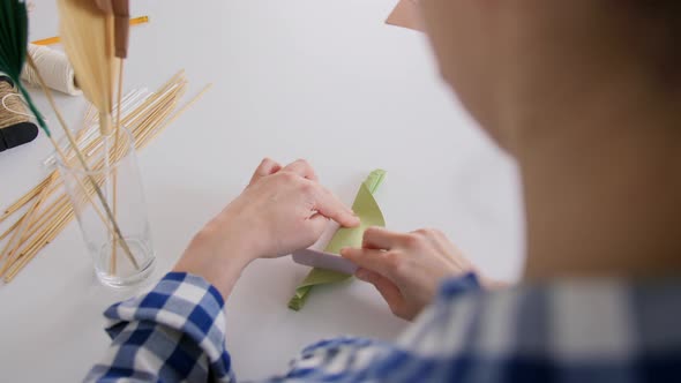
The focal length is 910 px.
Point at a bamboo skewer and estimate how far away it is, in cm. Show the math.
Location: (82, 160)
Edge pixels: (27, 54), (135, 267)
Apparent size = √((135 − 27)² + (267 − 54)²) = 239 px
Real size ≈ 19.6 cm
Depth = focal length × real size ÷ apparent size = 910 × 19.6 ÷ 239 = 74.6 cm
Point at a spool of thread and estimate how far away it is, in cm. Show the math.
Location: (51, 70)
Edge pixels: (28, 53), (81, 91)
Apparent size = √((81 − 28)² + (91 − 53)²) = 65 px
Real size ≈ 7.0 cm
Depth = focal length × real size ÷ apparent size = 910 × 7.0 ÷ 65 = 98.0 cm
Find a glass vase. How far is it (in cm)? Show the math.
Location: (110, 207)
Edge pixels: (92, 139), (129, 285)
Apparent size = √((129 − 92)² + (285 − 139)²) = 151 px
Real size ≈ 13.0 cm
Depth = focal length × real size ÷ apparent size = 910 × 13.0 ÷ 151 = 78.3 cm
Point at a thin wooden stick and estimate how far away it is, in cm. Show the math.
Location: (116, 172)
Edge pixels: (111, 273), (120, 59)
Apparent size = √((120 − 111)² + (273 − 59)²) = 214 px
Real size ≈ 18.6 cm
Depth = focal length × real size ÷ apparent size = 910 × 18.6 ÷ 214 = 79.1 cm
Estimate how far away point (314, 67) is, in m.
1.024
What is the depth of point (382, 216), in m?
0.833
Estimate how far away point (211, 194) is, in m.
0.868
